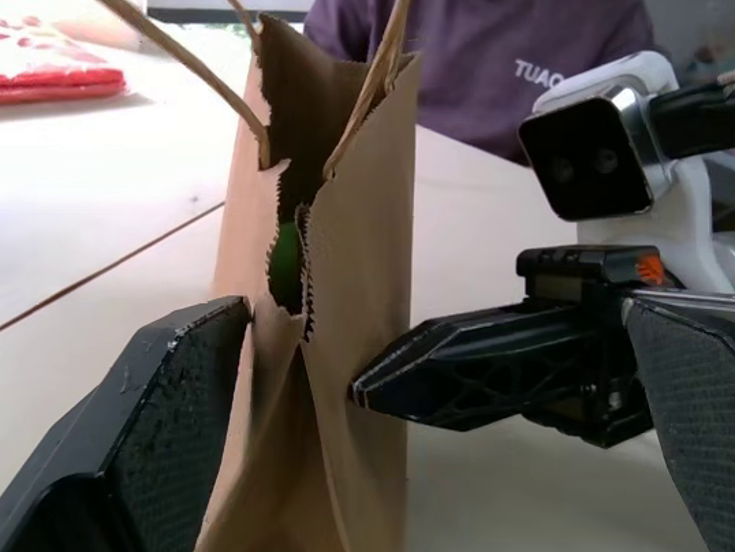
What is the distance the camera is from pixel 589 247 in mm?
167

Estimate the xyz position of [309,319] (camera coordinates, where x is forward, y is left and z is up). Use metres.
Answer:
(0.099, 0.011, -0.008)

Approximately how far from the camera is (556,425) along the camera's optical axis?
167 millimetres

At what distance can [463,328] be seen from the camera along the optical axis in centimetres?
13.6

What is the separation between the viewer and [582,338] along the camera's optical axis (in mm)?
145

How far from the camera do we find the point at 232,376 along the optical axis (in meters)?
0.092

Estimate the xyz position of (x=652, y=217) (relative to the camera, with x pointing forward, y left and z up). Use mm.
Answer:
(178, -96, 20)

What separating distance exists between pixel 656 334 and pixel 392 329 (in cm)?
7.7

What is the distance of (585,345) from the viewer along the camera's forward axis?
146mm

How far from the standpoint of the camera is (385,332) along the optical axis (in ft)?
0.484

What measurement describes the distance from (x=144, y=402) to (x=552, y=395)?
114 mm

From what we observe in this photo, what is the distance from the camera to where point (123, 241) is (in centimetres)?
32.3

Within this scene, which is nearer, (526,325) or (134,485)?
(134,485)

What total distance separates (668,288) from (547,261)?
0.118 feet

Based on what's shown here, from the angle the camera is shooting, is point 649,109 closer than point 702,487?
No

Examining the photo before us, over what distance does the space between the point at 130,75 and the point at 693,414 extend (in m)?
0.602

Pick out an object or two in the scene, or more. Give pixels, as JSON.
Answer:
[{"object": "green plush toy", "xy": [283, 263]}]
